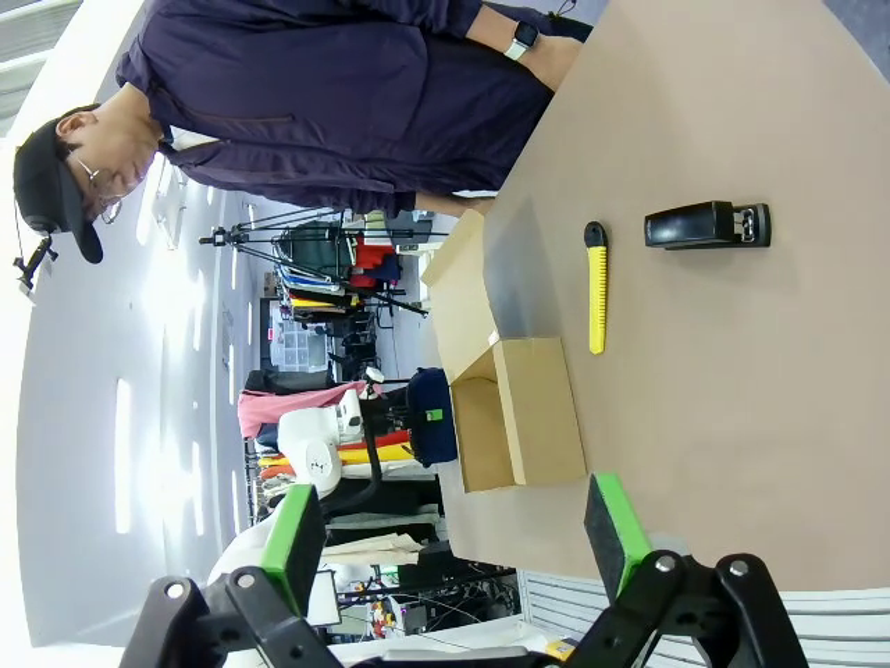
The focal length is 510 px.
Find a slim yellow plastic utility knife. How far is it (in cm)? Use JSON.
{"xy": [594, 235], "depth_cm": 51.9}
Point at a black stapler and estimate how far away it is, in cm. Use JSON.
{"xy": [709, 223], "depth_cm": 31.6}
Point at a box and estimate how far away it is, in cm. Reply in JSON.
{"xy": [511, 390], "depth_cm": 58.6}
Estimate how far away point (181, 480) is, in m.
4.430
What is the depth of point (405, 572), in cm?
260.1
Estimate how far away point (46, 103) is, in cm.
199.0
